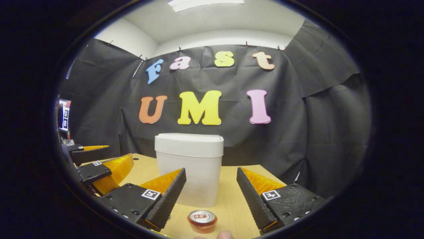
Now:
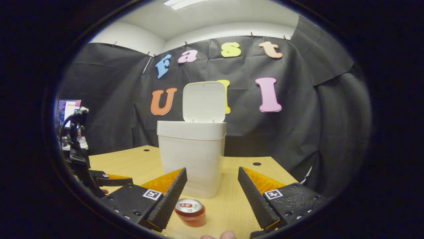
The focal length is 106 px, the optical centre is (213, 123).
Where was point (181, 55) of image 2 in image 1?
[173, 61]
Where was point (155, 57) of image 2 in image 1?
[147, 61]
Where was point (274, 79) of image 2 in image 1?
[265, 92]
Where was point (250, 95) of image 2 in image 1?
[240, 107]
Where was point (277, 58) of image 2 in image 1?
[269, 70]
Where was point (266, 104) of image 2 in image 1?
[256, 116]
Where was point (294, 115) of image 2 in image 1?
[283, 125]
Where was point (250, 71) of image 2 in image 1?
[242, 82]
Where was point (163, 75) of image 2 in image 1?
[153, 81]
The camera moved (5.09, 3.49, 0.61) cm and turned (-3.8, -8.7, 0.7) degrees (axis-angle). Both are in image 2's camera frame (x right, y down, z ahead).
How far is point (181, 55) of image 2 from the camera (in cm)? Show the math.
Match in image 1: (173, 61)
Lens distortion: too large to triangulate
Depth ≈ 92.2 cm
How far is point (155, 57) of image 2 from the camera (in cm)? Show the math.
Match in image 1: (147, 61)
Lens distortion: too large to triangulate
Depth ≈ 102.7 cm
